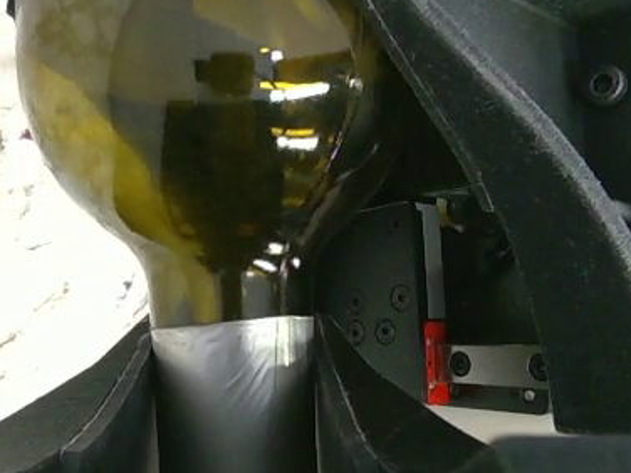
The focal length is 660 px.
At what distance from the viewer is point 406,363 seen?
15.8 cm

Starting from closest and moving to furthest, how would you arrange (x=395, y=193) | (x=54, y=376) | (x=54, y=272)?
(x=395, y=193), (x=54, y=272), (x=54, y=376)

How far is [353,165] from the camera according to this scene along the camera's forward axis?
0.376 ft

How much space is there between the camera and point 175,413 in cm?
11.5

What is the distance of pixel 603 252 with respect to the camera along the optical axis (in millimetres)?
99

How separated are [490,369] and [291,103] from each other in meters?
0.079

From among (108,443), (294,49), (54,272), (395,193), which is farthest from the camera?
(54,272)

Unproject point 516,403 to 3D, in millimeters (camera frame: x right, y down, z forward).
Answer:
(45, 37, 149)

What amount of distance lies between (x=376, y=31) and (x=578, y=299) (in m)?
0.051

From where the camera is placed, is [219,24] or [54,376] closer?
[219,24]

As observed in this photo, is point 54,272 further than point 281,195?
Yes

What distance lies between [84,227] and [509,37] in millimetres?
308

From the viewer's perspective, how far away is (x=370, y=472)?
0.213 feet

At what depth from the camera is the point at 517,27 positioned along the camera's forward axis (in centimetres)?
10.6

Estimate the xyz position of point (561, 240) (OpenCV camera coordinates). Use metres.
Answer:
(0.037, 0.001, 0.101)

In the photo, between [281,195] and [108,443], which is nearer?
[108,443]

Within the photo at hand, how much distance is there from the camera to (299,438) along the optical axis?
116 millimetres

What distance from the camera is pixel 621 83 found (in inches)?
4.47

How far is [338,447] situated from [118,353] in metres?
0.045

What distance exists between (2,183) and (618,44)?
0.275m

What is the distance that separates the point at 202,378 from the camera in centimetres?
11.4

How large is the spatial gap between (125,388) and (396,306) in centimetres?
8.0

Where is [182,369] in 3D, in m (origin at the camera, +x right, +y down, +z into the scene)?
(-0.024, 0.024, 0.115)
